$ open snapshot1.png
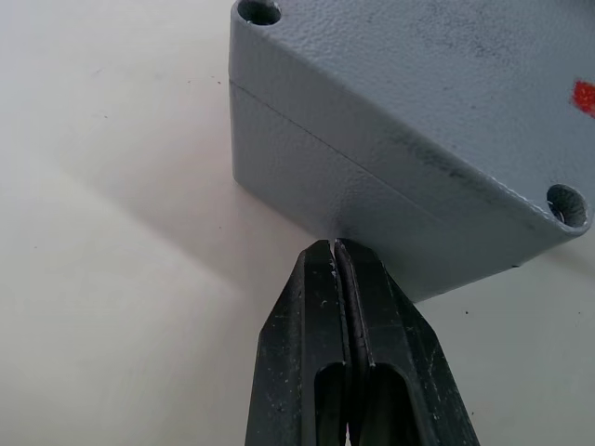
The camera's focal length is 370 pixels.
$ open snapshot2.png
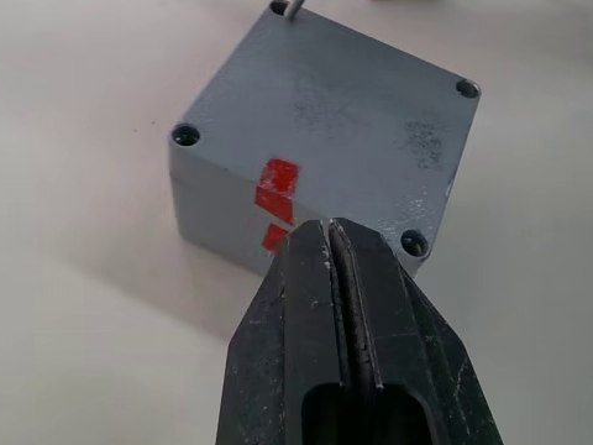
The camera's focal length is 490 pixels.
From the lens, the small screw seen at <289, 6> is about 6.2 inches away.
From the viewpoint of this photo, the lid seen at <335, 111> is 5.7 inches away.
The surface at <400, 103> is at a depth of 6.0 inches.
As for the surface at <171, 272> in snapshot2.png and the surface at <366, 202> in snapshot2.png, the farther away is the surface at <171, 272> in snapshot2.png.
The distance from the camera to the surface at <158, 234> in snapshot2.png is 6.7 inches.
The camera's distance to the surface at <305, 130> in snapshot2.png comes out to 5.5 inches.
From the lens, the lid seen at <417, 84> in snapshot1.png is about 2.4 inches away.
